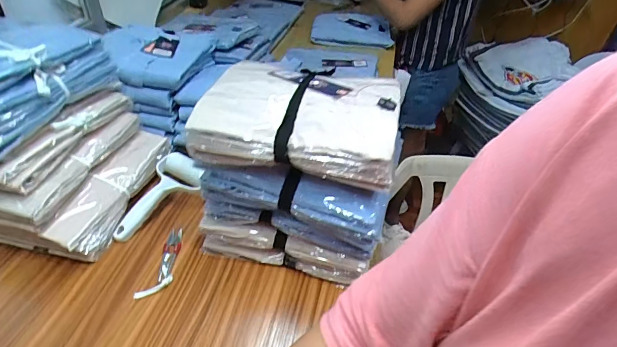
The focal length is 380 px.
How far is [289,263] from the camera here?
22.59 inches

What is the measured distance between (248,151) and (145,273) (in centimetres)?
28.4

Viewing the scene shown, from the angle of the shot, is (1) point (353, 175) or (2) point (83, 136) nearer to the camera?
(1) point (353, 175)

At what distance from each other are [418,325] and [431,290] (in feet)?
0.10

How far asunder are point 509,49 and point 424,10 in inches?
28.56

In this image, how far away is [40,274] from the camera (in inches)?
21.37

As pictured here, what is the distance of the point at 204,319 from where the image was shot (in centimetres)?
52.2

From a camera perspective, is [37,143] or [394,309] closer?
[394,309]

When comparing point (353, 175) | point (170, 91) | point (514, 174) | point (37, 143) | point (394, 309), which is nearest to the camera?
point (514, 174)

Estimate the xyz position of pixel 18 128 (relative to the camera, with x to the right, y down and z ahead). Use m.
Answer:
(-0.385, -0.060, 0.499)

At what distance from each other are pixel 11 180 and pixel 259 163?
0.33 metres

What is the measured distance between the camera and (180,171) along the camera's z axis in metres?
0.70

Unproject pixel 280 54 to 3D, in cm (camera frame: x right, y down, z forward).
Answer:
(-9.2, -39.2, 123.7)

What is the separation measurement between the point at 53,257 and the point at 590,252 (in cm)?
65.1

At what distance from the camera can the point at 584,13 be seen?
171.1cm

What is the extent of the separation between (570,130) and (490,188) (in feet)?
0.18

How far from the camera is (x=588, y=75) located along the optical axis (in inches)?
7.98

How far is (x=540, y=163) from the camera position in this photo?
0.19m

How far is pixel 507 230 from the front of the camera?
0.683 feet

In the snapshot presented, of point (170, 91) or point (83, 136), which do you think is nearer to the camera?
point (83, 136)

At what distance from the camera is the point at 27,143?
51.6 centimetres

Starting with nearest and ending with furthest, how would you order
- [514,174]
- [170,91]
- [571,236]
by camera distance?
1. [571,236]
2. [514,174]
3. [170,91]

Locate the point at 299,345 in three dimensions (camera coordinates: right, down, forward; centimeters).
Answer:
(-0.8, 15.5, 33.9)
